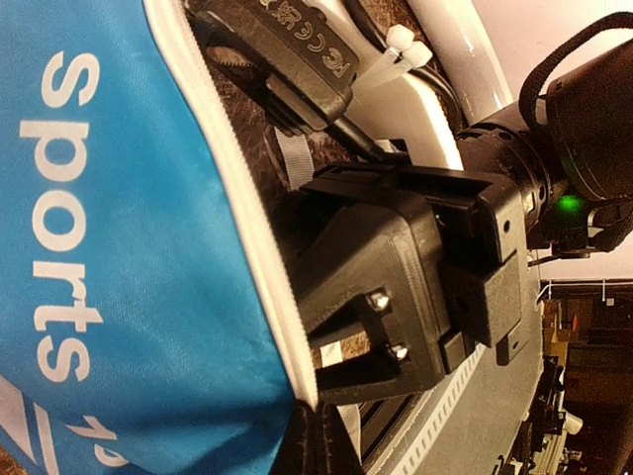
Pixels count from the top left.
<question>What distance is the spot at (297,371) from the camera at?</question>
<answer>approximately 0.081 meters</answer>
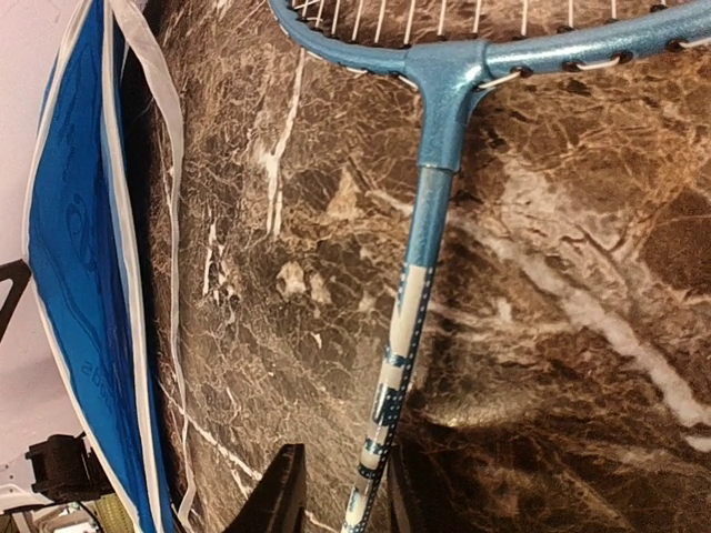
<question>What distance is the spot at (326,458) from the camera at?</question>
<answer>approximately 0.120 meters</answer>
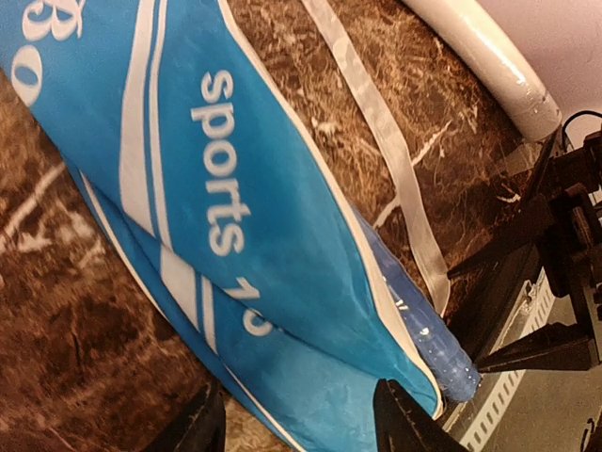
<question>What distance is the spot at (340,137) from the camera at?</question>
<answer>approximately 0.212 meters</answer>
